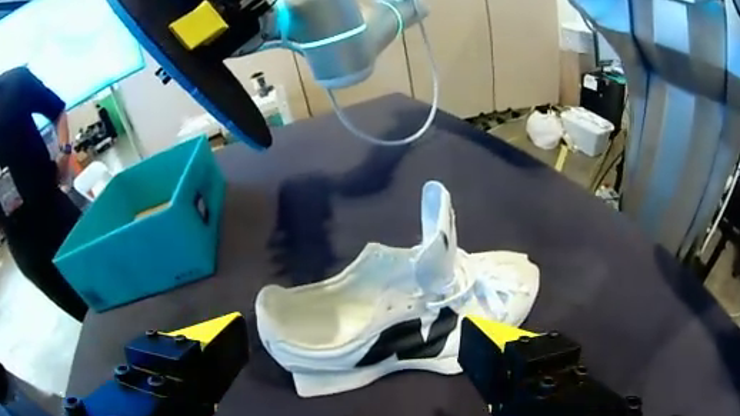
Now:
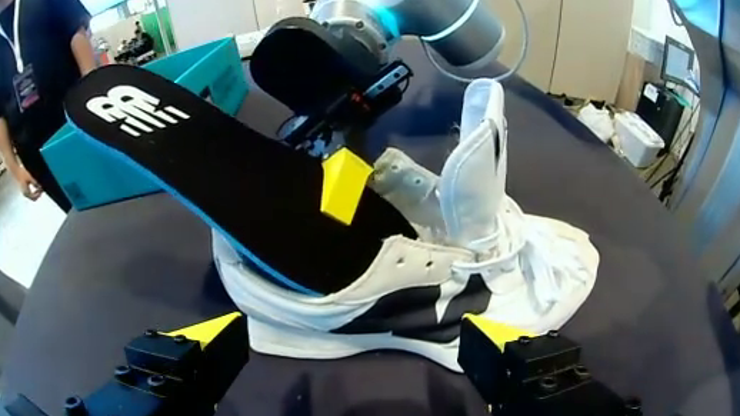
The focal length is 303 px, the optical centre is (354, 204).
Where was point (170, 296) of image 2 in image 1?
hidden
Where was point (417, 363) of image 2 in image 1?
[420, 377]
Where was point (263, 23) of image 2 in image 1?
hidden
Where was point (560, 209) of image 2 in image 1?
[505, 234]
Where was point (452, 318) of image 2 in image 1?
[435, 336]
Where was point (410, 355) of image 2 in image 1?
[413, 371]
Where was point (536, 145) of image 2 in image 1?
[481, 186]
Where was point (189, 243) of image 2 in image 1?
hidden
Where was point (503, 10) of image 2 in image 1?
[437, 46]
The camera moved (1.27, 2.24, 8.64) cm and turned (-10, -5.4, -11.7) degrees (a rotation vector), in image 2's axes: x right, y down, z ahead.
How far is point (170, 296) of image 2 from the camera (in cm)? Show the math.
Same point in image 1: hidden, so can't triangulate
Depth: about 25.1 cm
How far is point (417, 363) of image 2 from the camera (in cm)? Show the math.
Same point in image 1: (420, 377)
Lens distortion: too large to triangulate
Depth: about 19.4 cm
